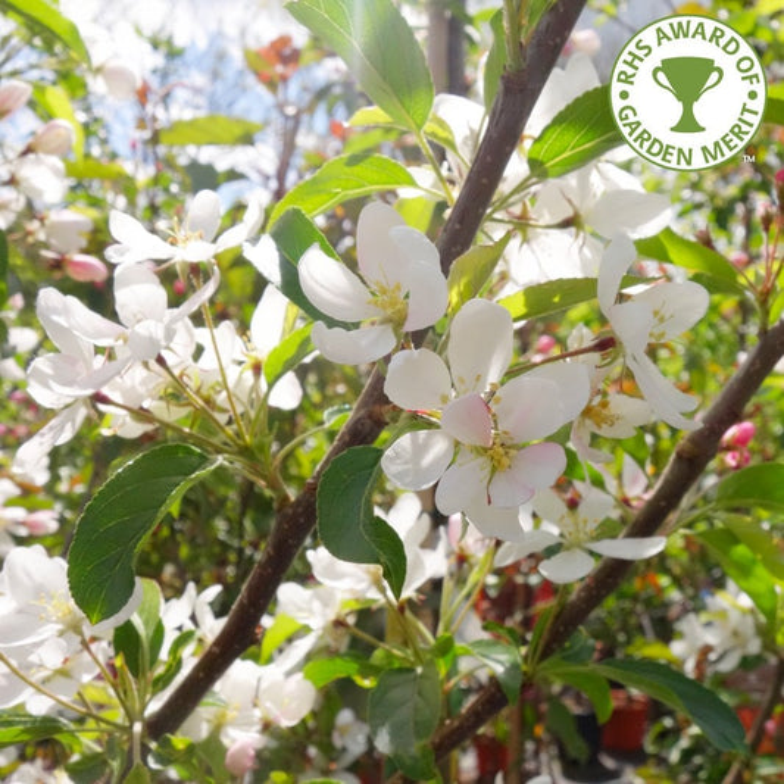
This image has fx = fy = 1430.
Input: Compute the depth of the flower petal at column 480, row 344 in camera coordinates. Give it in millimetres. Use a full sentence.
Output: Relative to the camera, the flower petal at column 480, row 344 sits at a depth of 313 millimeters.
Input: Now find how far the green leaf at column 127, row 524 is from the flower petal at column 480, row 344. Give it in millimetres. Use a full sentence.
Output: Measured in 3D, the distance from the flower petal at column 480, row 344 to the green leaf at column 127, row 524 is 99 millimeters.
Input: What distance separates the green leaf at column 127, row 524 from the camera (millimetres)? Use a full sentence.
Output: From the viewpoint of this photo, the green leaf at column 127, row 524 is 346 millimeters away.
Input: What's the distance to pixel column 569, row 214 from the camera position (millimetres)? Use a full sentence.
Output: Measured from the camera, pixel column 569, row 214 is 391 millimeters away.
Input: How far from the camera would you say pixel column 527, row 8 is (millimetres)? Use a full sentence.
Output: The image puts pixel column 527, row 8 at a depth of 352 millimeters.
Input: i need the depth for pixel column 499, row 490
Give it in millimetres. Use a full sentence.
Output: Pixel column 499, row 490 appears at a camera distance of 312 millimeters.
Input: Checking: how far is pixel column 280, row 262 from my camera right now (millimetres)? Use a full sentence.
Output: In this image, the depth of pixel column 280, row 262 is roughly 350 millimeters.
Input: Pixel column 527, row 8 from pixel column 499, row 490, distance (millimetres)? Use a full sentence.
Output: From pixel column 527, row 8 to pixel column 499, row 490 it is 123 millimeters.
